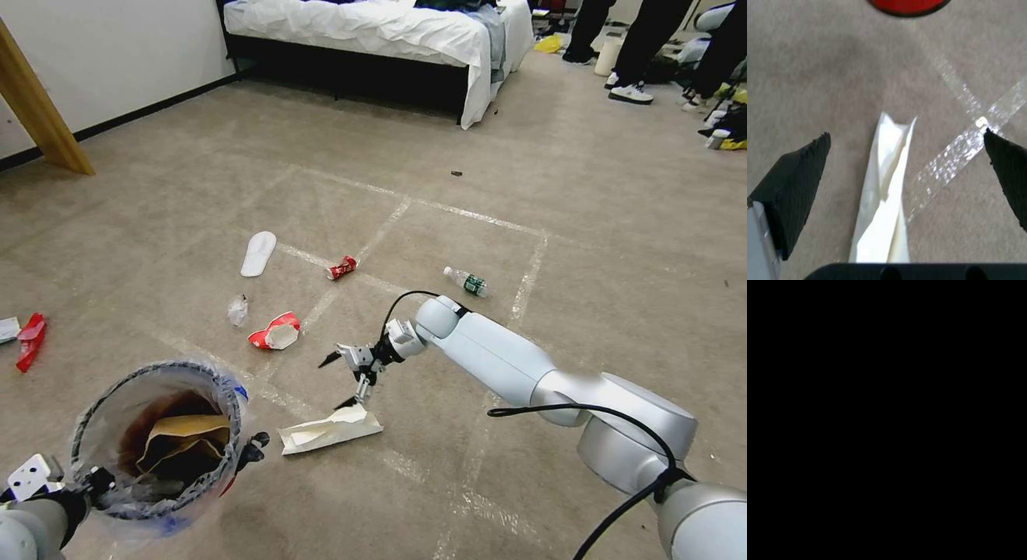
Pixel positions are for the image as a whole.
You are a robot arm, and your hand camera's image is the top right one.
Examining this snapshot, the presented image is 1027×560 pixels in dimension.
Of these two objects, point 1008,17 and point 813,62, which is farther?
point 1008,17

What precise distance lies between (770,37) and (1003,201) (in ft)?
1.737

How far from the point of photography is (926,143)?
1.200ft

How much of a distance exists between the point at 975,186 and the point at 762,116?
1.298 ft

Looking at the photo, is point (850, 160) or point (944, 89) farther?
point (944, 89)

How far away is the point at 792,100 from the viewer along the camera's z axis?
0.358 metres

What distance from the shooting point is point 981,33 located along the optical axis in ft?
1.723

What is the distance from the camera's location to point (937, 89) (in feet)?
1.387

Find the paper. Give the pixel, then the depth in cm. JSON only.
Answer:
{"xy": [889, 182], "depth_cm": 28.1}

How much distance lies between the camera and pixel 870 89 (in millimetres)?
396

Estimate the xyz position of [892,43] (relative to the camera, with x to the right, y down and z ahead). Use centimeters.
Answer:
(1.3, -17.7, 45.8)

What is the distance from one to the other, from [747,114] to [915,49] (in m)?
0.362

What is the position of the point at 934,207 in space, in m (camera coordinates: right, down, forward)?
(0.081, 0.087, 0.319)

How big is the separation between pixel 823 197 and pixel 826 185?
0.049 ft

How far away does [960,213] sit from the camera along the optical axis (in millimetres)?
322

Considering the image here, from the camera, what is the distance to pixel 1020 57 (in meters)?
0.514

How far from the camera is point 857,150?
340 millimetres
